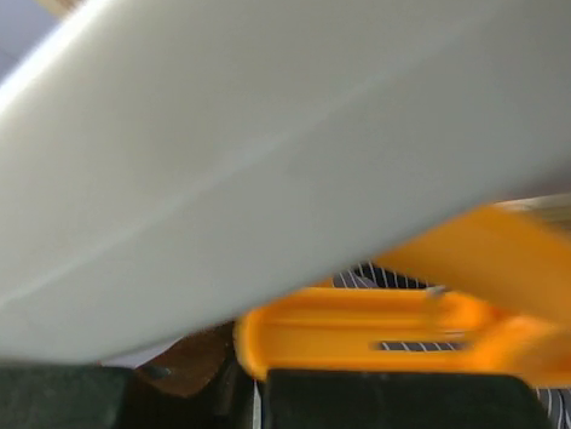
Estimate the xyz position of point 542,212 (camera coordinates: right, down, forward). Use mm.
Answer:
(267, -2, 494)

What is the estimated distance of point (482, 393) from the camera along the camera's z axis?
32 millimetres

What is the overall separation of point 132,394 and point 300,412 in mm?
14

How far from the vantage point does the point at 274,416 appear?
0.100 ft

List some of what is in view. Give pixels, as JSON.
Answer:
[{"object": "ring", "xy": [248, 120]}, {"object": "orange clip", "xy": [392, 331]}]

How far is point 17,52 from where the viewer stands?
1.831ft

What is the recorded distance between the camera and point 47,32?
0.516m

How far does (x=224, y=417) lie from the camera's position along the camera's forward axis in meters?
0.063

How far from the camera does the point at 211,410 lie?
5.5 cm

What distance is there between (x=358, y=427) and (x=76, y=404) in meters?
0.019

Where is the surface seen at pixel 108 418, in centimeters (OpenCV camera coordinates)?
(-1.2, 1.4, 3.2)

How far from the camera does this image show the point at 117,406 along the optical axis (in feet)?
0.111

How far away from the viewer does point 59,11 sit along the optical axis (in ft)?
0.889
